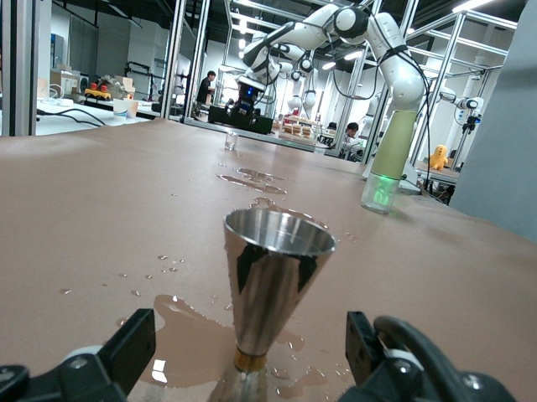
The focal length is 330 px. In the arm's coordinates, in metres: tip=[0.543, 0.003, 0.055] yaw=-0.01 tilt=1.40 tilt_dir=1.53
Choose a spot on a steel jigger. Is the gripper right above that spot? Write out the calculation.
Steel jigger: at (278, 251)
Going straight down, the gripper lands at: (250, 327)
Error right in the picture ≈ 0.001 m
Error up in the picture ≈ -0.036 m (measured parallel to the ground, though from here the point appears above the landing spot)
Picture right, in the arm's axes = (cos(yaw), sin(yaw)) = (cos(-0.01), sin(-0.01)) = (1.000, -0.010)
Picture up, in the arm's axes = (-sin(yaw), cos(yaw)) = (0.010, 1.000)
Move = error right × picture right + error up × picture up = 0.001 × (1.000, -0.010) + (-0.036) × (0.010, 1.000) = (0.001, -0.036) m
Goal = tip + move = (0.543, 0.003) + (0.001, -0.036) = (0.544, -0.033) m
Length of the move = √(0.001² + (-0.036)²) = 0.036 m
Lined up (within 0.02 m)? 0.036 ≥ 0.02, so no
